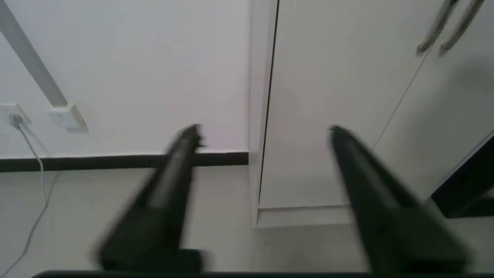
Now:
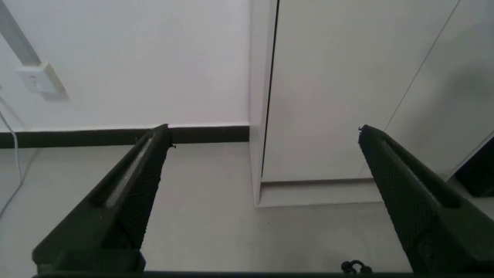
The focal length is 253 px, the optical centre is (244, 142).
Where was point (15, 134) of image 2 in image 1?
[41, 160]
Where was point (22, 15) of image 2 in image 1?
[55, 68]
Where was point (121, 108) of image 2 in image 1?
[135, 138]
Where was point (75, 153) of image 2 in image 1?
[92, 175]
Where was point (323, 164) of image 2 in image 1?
[310, 196]
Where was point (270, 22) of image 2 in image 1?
[268, 108]
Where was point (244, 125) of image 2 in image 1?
[243, 151]
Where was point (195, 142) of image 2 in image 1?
[200, 165]
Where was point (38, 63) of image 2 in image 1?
[65, 104]
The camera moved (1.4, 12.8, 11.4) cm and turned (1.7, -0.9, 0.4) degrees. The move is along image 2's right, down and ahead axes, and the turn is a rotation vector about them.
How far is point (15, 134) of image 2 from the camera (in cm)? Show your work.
In image 1: (41, 160)
Lens distortion: small
Corrected for the turn = (41, 160) rotated by (-1.7, 0.9, -0.4) degrees = (47, 169)
Shift in y = 169 − 134 = 35 px
Pixels from centre = 169 − 142 = 27 px
Depth = (focal length × move down − pixels from centre × move ahead) ÷ shift = (253 × 12.8 − 27 × 11.4) ÷ 35 = (3238.4 − 307.8) ÷ 35 = 2930.6 ÷ 35 = 83.7 cm
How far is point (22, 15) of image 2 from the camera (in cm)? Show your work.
In image 1: (55, 68)
Lens distortion: small
Corrected for the turn = (55, 68) rotated by (-1.7, 0.9, -0.4) degrees = (62, 78)
Shift in y = 78 − 15 = 63 px
Pixels from centre = 78 − 142 = -64 px
Depth = (focal length × move down − pixels from centre × move ahead) ÷ shift = (253 × 12.8 − (-64) × 11.4) ÷ 63 = (3238.4 − (-729.6)) ÷ 63 = 3968 ÷ 63 = 63.0 cm
